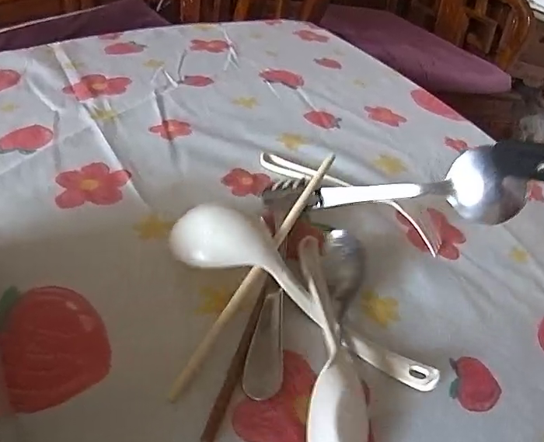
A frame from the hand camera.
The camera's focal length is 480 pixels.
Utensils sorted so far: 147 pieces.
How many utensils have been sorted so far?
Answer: 147 pieces have been sorted so far.
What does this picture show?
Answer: A jumbled pile of spoons, forks and chopsticks lies on a table covered with a white cloth patterned with red flowers and fruit.
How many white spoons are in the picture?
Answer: Two white spoons
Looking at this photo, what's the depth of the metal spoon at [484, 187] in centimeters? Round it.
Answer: roughly 23 cm
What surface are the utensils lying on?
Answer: A table with a patterned cloth
